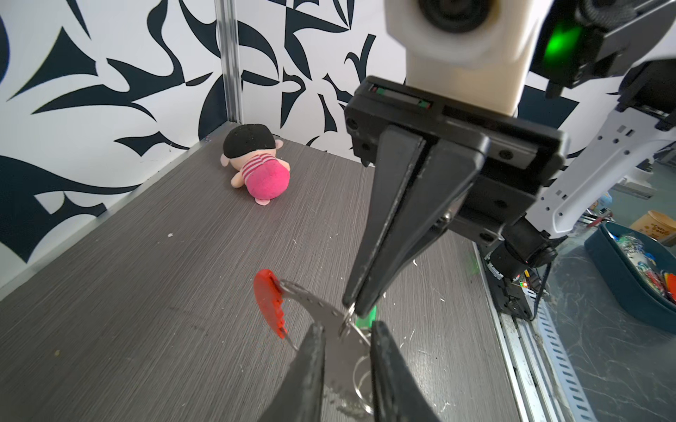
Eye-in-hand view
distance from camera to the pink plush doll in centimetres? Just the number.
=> 48.7
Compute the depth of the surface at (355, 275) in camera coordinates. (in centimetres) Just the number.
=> 10.1
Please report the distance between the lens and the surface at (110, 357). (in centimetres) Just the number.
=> 28.5
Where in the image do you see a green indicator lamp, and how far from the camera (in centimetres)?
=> (563, 39), 14.7 centimeters
